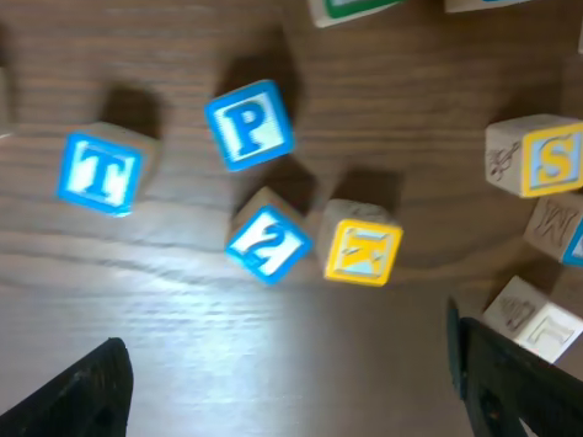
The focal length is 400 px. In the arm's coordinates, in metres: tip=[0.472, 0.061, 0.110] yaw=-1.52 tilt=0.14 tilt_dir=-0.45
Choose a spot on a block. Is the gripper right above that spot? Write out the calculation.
Block: at (535, 143)
Where the gripper would land: (266, 233)
Gap right in the image ≈ 0.117 m
Gap up in the image ≈ 0.040 m
Image right, in the arm's axes = (cos(yaw), sin(yaw)) = (cos(-1.52), sin(-1.52)) = (0.051, -0.999)
Image up, in the arm's axes = (-sin(yaw), cos(yaw)) = (0.999, 0.051)
Move = gap right * image right + gap up * image up = 0.117 * (0.051, -0.999) + 0.040 * (0.999, 0.051) = (0.046, -0.115) m
New position = tip + move = (0.472, 0.061) + (0.046, -0.115) = (0.518, -0.054) m
Distance to move = sqrt(0.046^2 + (-0.115)^2) = 0.124 m
Lined up (within 0.02 m)? 0.124 >= 0.02, so no
